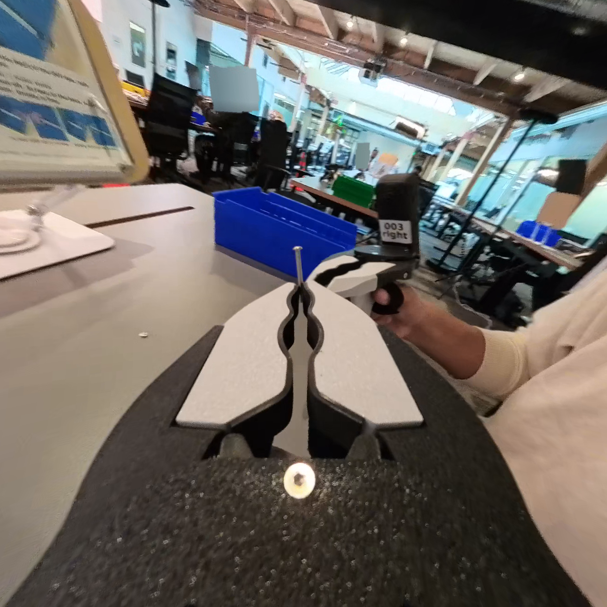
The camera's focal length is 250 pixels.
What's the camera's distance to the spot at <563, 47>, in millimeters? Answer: 2804 millimeters
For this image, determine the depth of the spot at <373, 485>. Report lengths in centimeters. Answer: 4.8 centimeters
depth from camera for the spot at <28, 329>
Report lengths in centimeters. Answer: 25.9 centimeters
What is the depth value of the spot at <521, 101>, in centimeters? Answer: 484.9 centimeters
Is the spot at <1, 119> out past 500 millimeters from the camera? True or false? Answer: false
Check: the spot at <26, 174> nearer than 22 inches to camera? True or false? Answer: true
